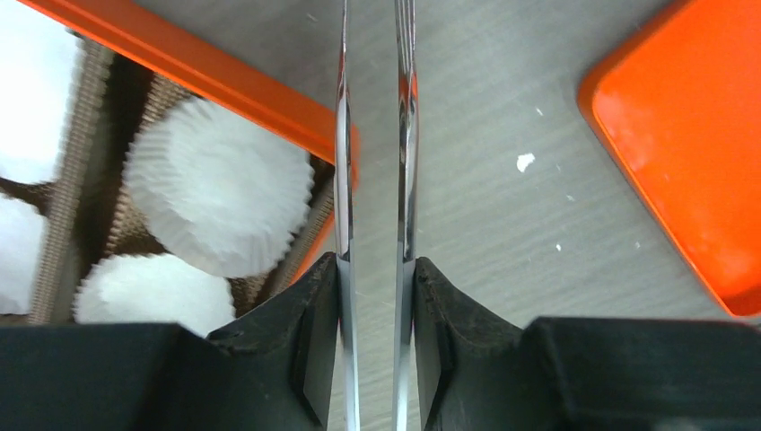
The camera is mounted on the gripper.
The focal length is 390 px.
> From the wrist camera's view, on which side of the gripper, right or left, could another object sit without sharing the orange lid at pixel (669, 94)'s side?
Left.
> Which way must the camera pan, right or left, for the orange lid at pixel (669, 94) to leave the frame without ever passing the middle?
Left.
